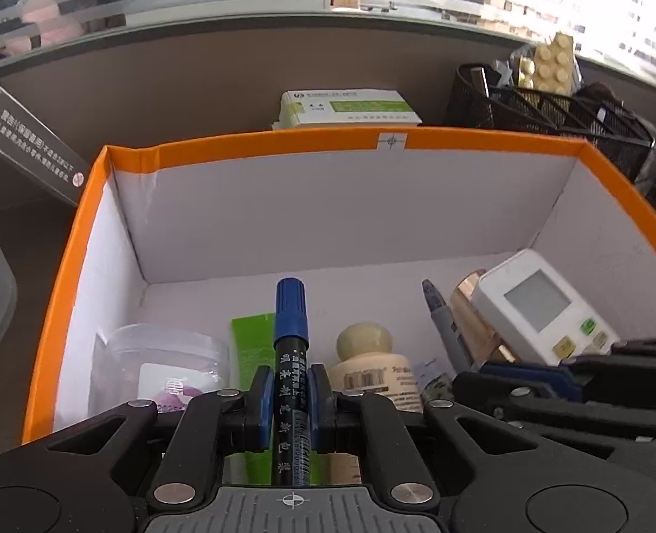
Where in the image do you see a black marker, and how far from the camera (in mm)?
(290, 369), 136 mm

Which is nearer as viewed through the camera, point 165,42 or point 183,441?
point 183,441

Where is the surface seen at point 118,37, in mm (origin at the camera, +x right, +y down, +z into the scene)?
(-143, -163, 223)

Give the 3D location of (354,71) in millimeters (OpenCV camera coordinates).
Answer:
(23, -151, 289)

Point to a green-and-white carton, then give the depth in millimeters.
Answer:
(348,108), 278 millimeters

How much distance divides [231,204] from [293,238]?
45 millimetres

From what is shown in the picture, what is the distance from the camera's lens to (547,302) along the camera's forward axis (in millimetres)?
185

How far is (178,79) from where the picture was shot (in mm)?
260

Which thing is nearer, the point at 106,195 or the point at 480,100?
the point at 106,195

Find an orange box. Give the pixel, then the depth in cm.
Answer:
(240,144), 17.8 cm

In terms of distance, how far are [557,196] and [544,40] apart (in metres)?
0.17

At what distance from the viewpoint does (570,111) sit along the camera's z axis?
30.0 cm

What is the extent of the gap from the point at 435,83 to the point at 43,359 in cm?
32.9

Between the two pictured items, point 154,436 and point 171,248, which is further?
point 171,248

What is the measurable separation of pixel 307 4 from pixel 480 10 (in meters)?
0.15

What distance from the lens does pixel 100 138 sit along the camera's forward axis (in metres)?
0.27

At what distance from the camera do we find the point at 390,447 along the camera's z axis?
75 mm

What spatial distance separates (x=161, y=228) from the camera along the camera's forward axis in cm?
20.4

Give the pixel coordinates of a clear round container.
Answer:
(164, 357)

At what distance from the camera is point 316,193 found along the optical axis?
209 millimetres

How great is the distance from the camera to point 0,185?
26.7cm
